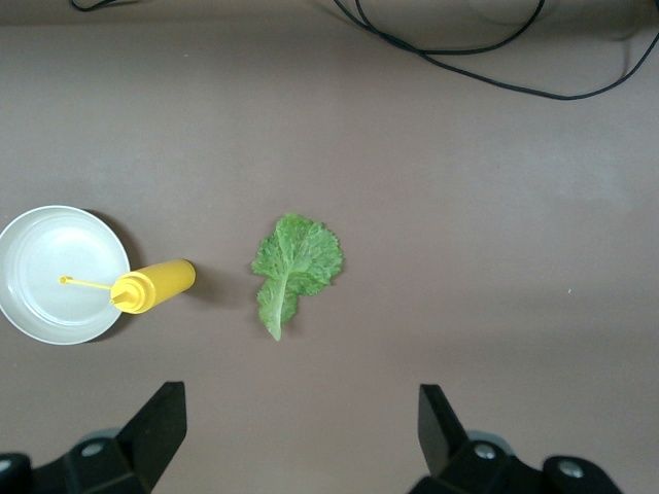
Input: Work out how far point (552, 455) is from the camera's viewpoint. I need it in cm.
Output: Around 59.0 centimetres.
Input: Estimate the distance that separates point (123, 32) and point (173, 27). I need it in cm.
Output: Somewhere around 7.2 centimetres.
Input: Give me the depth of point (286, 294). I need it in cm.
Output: Close to 56.1 centimetres.
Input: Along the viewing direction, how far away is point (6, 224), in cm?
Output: Estimated at 57.8 centimetres.
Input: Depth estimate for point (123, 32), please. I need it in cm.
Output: Depth: 55.6 centimetres.
